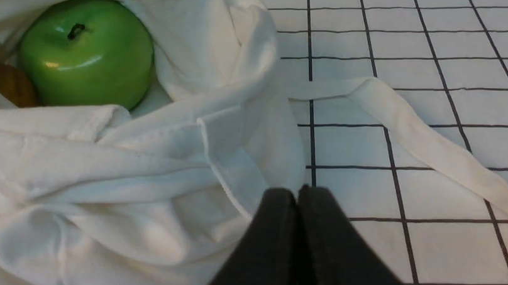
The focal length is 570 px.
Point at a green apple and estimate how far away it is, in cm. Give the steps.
Position in the image: (85, 55)
Endpoints: (19, 48), (153, 53)
Size in the image = sqrt((153 - 19)^2 + (53 - 48)^2) = 134 px
Physical size: about 7.8 cm
Distance from the camera = focal length * physical size / size in the image = 570 * 7.8 / 134 = 33.2 cm
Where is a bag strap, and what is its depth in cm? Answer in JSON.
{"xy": [368, 91], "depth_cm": 39.5}
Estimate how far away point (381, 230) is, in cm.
31.1
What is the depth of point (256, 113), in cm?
29.2
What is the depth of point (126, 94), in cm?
35.5
